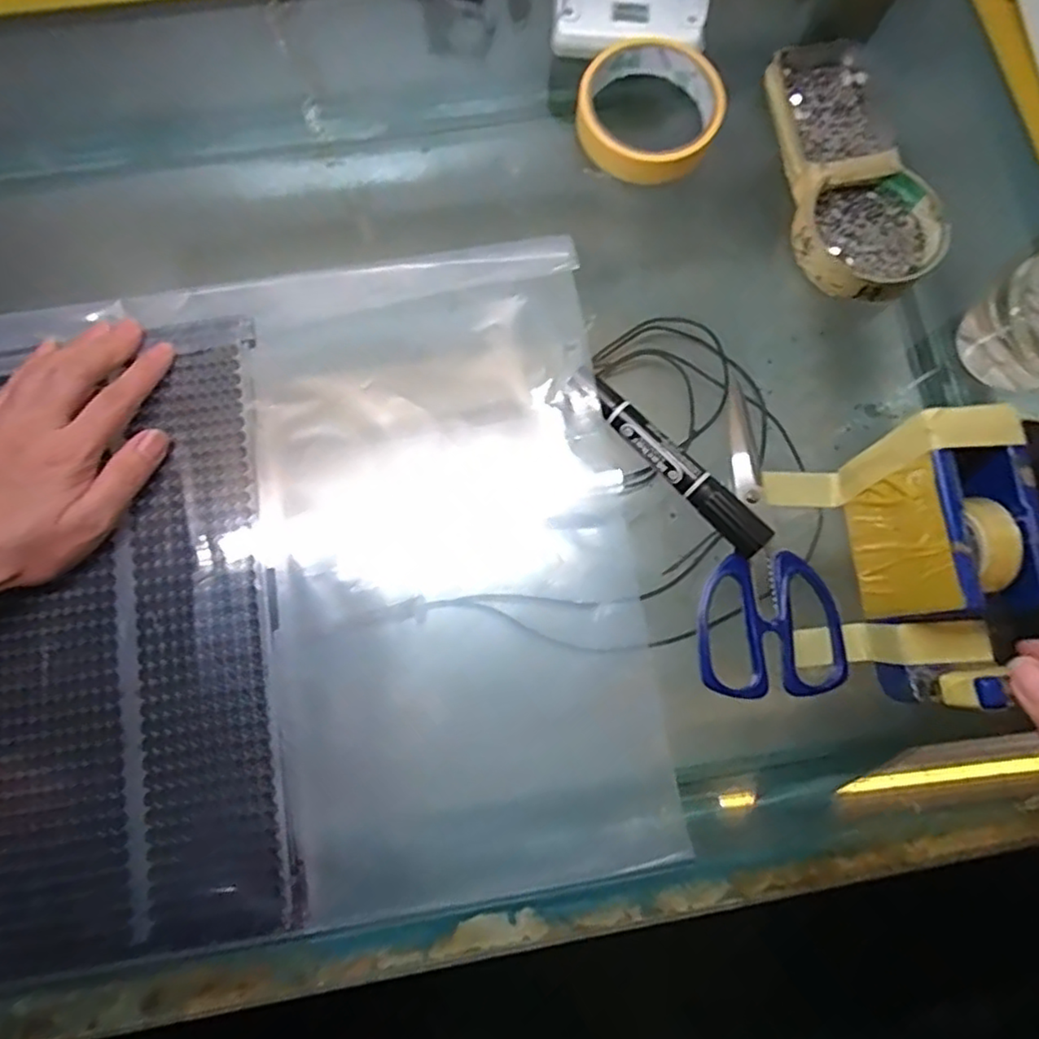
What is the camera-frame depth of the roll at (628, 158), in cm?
41.0
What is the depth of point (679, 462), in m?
0.353
